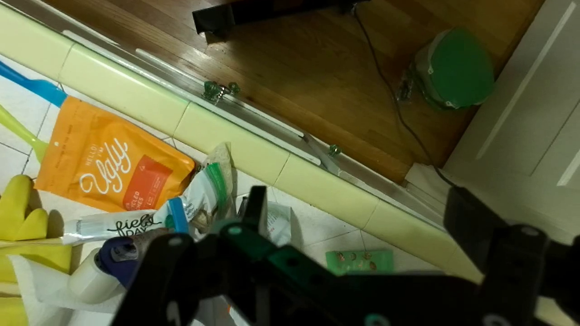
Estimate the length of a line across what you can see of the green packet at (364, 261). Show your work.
Real span ≈ 10.3 cm
Opposite edges: (327, 264), (393, 260)
Span in the image = sqrt((393 - 327)^2 + (264 - 260)^2) = 66 px
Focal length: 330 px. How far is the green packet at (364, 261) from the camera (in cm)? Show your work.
Distance = focal length * real span / span in the image = 330 * 10.3 / 66 = 51.5 cm
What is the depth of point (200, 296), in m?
0.114
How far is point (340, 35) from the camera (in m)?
1.342
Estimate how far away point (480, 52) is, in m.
1.152
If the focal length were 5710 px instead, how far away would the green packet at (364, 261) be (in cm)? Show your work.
Distance = focal length * real span / span in the image = 5710 * 10.3 / 66 = 891.1 cm
